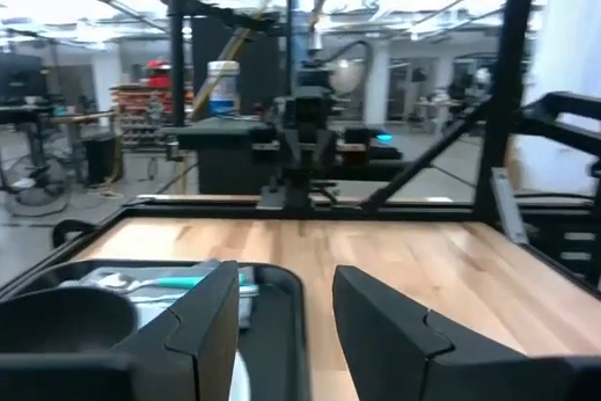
How far left or right should I steer the arm to line up with the plate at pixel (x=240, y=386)? (in inches)
left 0.7 inches
The plate: how far in front of the fingers, along the direction the hand points? (in inches)
approx. 4.3 inches
